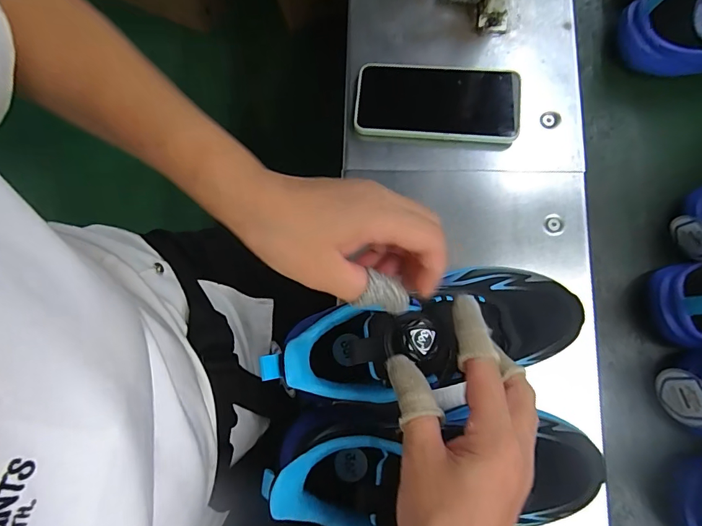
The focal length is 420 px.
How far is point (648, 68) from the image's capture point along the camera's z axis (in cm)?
44.3

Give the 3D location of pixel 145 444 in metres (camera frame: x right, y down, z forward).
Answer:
(-0.094, 0.083, 0.193)

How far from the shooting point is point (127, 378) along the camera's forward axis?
0.19m

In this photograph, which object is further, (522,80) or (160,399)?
(522,80)

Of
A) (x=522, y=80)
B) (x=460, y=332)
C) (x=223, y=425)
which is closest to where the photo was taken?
(x=460, y=332)

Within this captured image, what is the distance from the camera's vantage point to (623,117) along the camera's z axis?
45.1 cm

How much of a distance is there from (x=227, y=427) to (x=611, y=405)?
34.3 centimetres

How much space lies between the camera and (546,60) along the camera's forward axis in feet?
1.44

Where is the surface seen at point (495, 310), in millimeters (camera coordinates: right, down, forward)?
(113, 37, 329)

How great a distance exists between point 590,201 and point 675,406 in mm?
201

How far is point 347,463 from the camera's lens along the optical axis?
33.9cm

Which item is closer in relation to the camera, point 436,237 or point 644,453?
point 436,237

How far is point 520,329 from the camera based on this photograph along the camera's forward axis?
0.33 m

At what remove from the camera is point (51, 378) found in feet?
0.52

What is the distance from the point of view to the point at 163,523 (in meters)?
0.24

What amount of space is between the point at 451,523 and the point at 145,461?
0.468 ft

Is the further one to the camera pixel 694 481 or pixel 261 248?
pixel 694 481

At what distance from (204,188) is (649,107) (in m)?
0.48

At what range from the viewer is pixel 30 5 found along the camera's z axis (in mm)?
209

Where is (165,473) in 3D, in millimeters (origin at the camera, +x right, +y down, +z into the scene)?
(-108, 123, 245)

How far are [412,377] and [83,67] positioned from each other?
24.4 cm

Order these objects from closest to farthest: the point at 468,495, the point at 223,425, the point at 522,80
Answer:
the point at 468,495, the point at 223,425, the point at 522,80

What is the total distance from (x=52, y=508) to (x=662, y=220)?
1.744ft
